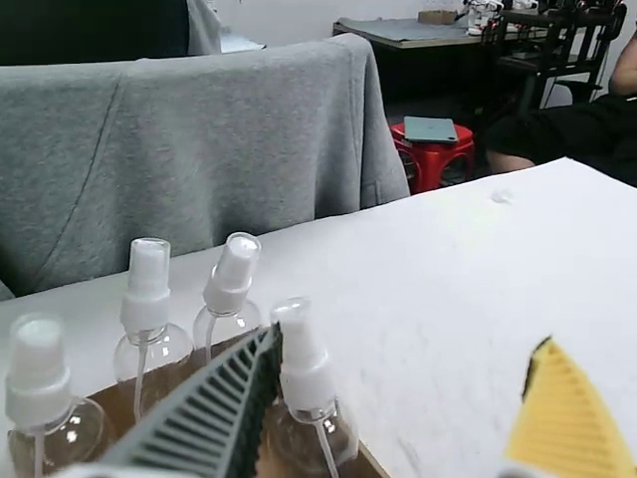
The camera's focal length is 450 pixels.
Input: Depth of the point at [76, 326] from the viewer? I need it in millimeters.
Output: 439 mm or so.
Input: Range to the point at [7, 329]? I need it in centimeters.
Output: Looks like 44.3 cm.
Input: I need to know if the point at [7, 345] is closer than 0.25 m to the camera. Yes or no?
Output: No.
